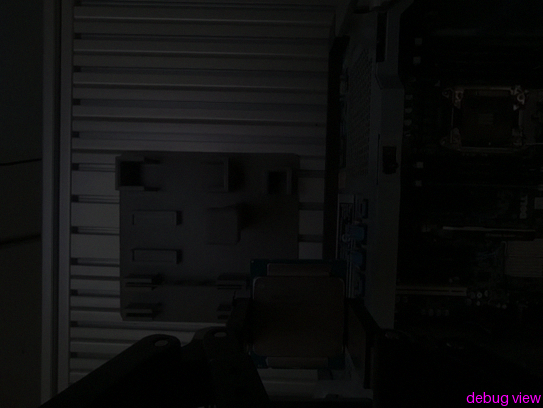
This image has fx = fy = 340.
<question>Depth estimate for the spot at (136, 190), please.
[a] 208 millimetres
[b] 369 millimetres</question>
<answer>b</answer>
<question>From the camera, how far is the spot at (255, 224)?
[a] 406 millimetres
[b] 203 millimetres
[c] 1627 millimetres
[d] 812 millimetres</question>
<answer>a</answer>
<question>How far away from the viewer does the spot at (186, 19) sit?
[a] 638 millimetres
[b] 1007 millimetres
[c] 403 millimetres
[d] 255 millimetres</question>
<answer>c</answer>
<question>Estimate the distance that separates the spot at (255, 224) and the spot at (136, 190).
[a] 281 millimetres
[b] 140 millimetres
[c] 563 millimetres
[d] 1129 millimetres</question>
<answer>b</answer>
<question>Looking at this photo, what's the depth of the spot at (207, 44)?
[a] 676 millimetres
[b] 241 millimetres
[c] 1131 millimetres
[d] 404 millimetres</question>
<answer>d</answer>
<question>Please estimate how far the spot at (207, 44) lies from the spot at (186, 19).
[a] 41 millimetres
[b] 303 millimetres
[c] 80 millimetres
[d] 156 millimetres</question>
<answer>a</answer>
